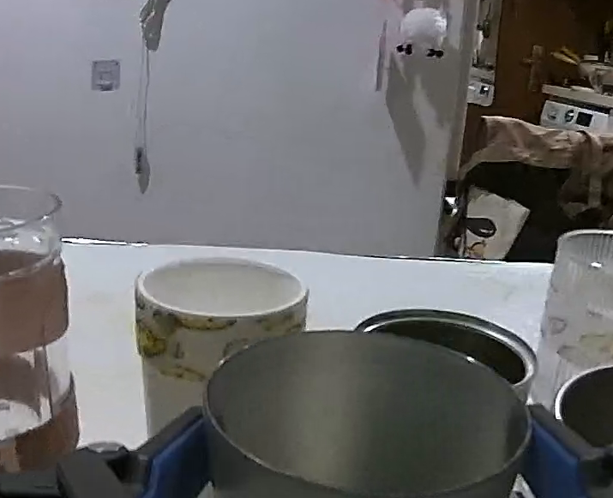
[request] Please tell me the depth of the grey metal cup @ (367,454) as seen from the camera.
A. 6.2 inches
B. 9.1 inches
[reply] A
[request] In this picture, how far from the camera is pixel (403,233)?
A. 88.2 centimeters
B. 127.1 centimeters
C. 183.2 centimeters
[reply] B
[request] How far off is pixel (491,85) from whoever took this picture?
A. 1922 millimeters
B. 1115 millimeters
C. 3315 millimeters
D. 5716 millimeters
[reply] C
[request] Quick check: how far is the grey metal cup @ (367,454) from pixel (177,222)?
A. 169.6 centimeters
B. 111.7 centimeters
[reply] B
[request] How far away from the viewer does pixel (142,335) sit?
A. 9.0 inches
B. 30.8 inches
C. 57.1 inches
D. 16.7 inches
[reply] A
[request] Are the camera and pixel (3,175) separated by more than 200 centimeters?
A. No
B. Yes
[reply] A
